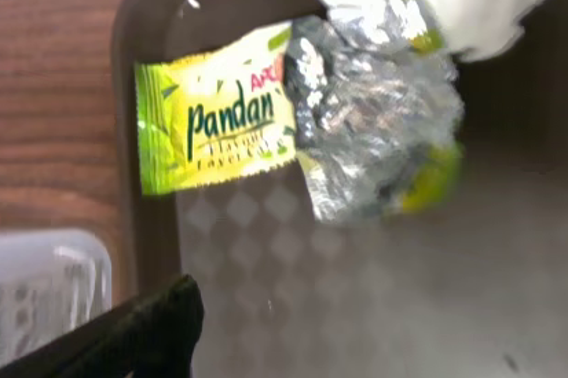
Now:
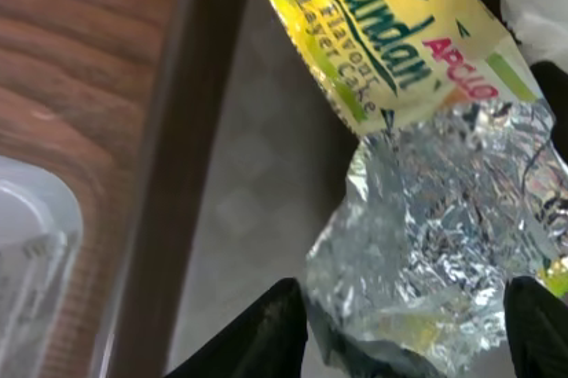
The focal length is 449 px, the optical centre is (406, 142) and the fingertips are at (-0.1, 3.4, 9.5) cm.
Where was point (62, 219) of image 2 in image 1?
[91, 253]
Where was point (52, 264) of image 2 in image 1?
[91, 282]
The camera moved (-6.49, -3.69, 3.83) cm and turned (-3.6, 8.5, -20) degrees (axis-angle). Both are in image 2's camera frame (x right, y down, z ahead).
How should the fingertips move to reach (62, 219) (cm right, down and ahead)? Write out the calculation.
In image 1: (91, 253)
Lens distortion: small
Corrected for the turn = (91, 253) rotated by (3.6, -8.5, 20) degrees = (-35, 96)
Disparity in y = 96 - 219 = -123 px
Pixels from centre = 96 - 142 = -46 px
Depth = (focal length * move down - pixels from centre * move ahead) / disparity = (449 * (-3.69) - (-46) * 3.83) / (-123) = (-1656.81 - (-176.18)) / (-123) = -1480.63 / (-123) = 12.0 cm
Right of the camera = (x - centre x) * depth / focal length = (62 - 406) * 12.0 / 449 = -9.2 cm
Down from the camera = (y - centre y) * depth / focal length = (219 - 142) * 12.0 / 449 = 2.1 cm
From the fingertips = (right, down, depth) - fingertips = (-9.2, 2.1, 12.0) - (-0.1, 3.4, 9.5) = (-9.1, -1.3, 2.5) cm
If I closed now, would that point be between the fingertips? no
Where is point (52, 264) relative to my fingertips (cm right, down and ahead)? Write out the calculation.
In image 1: (91, 282)
Lens distortion: small
Corrected for the turn = (91, 282) rotated by (3.6, -8.5, 20) degrees = (-45, 127)
Disparity in y = 127 - 264 = -137 px
Pixels from centre = 127 - 142 = -15 px
Depth = (focal length * move down - pixels from centre * move ahead) / disparity = (449 * (-3.69) - (-15) * 3.83) / (-137) = (-1656.81 - (-57.45)) / (-137) = -1599.36 / (-137) = 11.7 cm
Right of the camera ≈ -9.4 cm
Down from the camera ≈ 3.2 cm
From the fingertips = (right, down, depth) - fingertips = (-9.4, 3.2, 11.7) - (-0.1, 3.4, 9.5) = (-9.3, -0.2, 2.2) cm
If I closed now, would that point be between the fingertips? no
